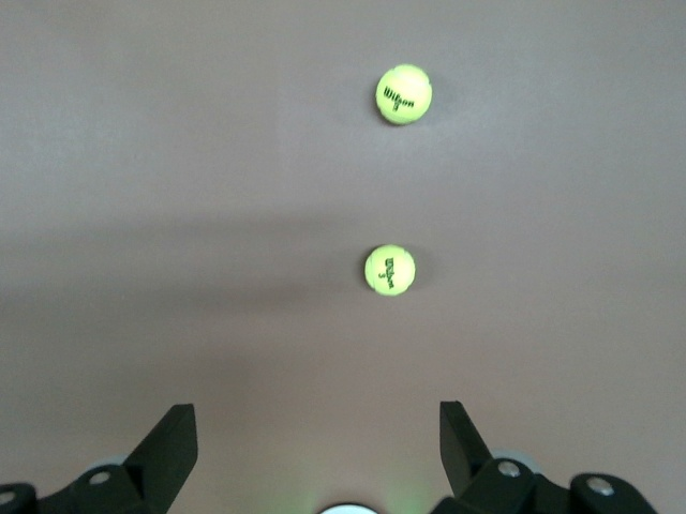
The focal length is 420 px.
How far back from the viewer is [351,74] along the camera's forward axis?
549 mm

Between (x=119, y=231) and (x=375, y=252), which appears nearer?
(x=375, y=252)

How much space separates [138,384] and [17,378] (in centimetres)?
19.7

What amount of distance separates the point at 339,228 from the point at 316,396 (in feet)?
0.901

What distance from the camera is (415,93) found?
1.646 ft

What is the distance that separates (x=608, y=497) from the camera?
0.091 meters

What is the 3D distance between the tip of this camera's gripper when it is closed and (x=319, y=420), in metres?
0.549

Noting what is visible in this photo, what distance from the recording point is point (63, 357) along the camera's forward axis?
655mm

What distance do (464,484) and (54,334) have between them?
2.372 ft

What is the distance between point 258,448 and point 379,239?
40.5 centimetres

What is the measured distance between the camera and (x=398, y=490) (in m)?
0.703

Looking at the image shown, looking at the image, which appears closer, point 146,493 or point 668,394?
point 146,493

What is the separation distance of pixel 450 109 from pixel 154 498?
55.1 cm

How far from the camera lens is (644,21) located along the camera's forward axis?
0.527 m

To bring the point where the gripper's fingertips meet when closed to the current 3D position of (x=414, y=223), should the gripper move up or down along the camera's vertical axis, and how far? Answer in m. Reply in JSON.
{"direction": "up", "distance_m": 0.110}

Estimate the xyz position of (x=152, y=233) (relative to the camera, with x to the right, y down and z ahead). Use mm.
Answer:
(-283, -36, 605)

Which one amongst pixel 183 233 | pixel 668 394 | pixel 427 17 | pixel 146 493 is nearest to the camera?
pixel 146 493

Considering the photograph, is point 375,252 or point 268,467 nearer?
point 375,252

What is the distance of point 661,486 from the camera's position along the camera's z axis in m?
0.688

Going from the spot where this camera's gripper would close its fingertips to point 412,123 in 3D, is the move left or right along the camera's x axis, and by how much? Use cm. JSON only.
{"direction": "right", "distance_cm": 10.1}

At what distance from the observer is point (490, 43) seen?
0.537 m

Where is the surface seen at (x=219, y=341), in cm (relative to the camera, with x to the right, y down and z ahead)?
(-19.6, 12.8, 64.3)

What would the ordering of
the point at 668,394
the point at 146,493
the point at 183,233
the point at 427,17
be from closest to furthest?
the point at 146,493
the point at 427,17
the point at 183,233
the point at 668,394

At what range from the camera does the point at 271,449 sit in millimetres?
688

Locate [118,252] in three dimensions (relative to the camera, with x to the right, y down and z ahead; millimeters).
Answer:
(-337, -10, 612)

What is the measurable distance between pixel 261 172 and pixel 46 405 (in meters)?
0.529

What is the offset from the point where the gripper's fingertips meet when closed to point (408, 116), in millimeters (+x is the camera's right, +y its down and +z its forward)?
(90, -240, 358)
